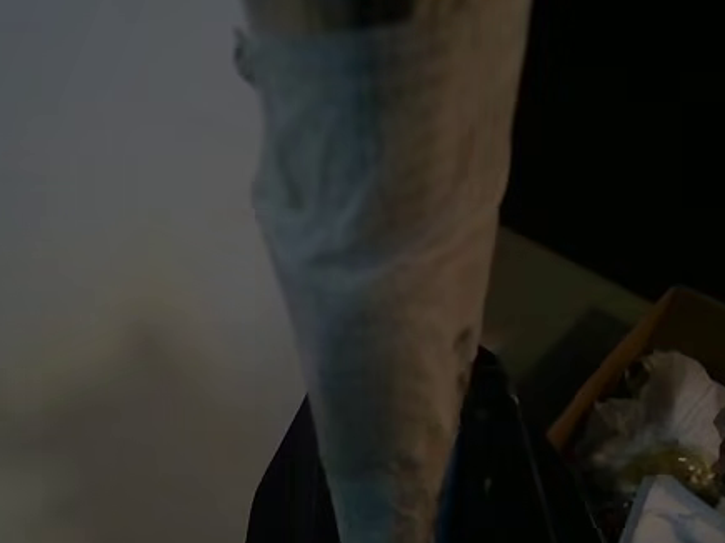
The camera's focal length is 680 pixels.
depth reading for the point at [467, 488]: 6.8 centimeters.
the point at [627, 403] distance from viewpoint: 77.6 centimeters.
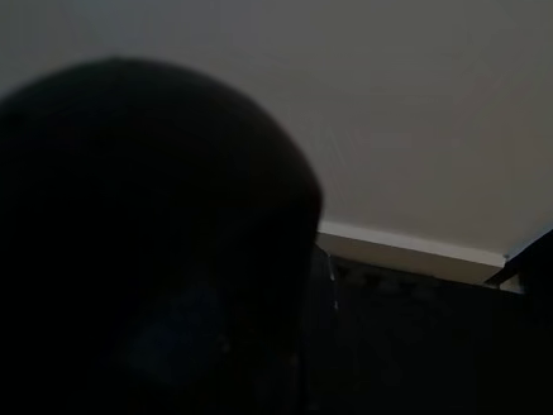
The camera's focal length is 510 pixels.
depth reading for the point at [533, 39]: 38.8 centimeters.
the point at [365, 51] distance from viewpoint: 42.6 centimeters.
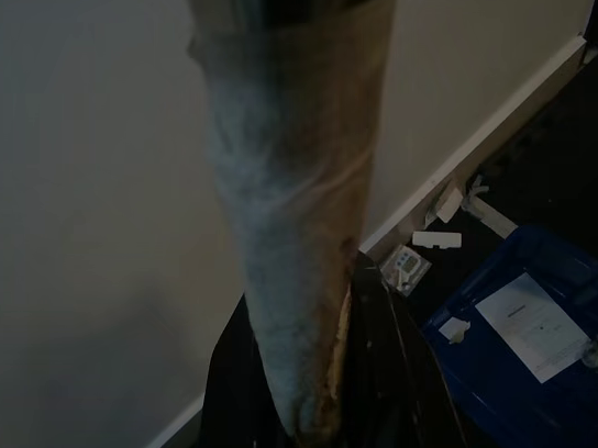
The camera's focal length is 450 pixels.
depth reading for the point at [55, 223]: 33.9 centimeters.
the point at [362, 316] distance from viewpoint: 7.5 centimeters.
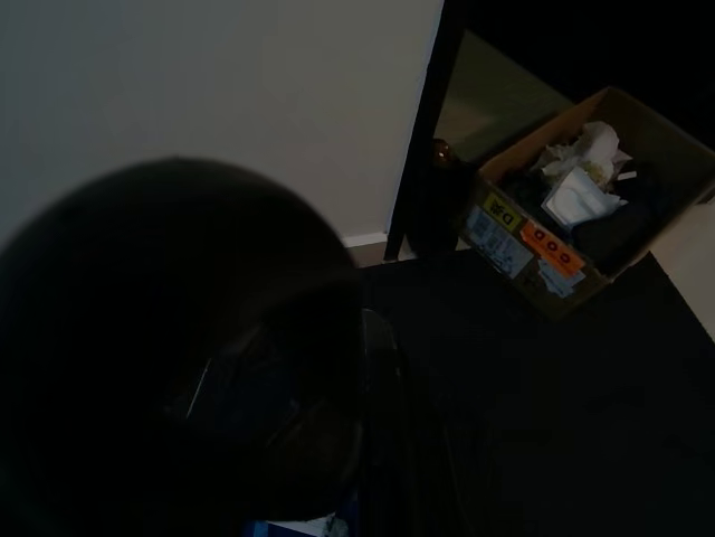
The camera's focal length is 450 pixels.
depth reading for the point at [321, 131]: 56.9 centimeters.
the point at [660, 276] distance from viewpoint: 91.0 centimeters.
